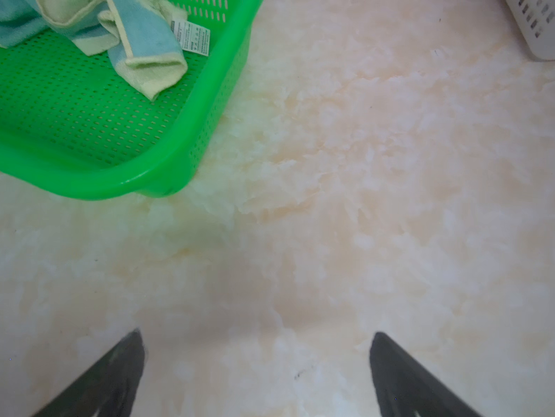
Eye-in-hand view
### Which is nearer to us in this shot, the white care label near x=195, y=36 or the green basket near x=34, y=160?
The green basket, by the look of it.

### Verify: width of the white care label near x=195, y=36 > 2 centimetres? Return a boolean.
true

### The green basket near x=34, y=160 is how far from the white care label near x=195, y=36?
Close to 8.3 inches.

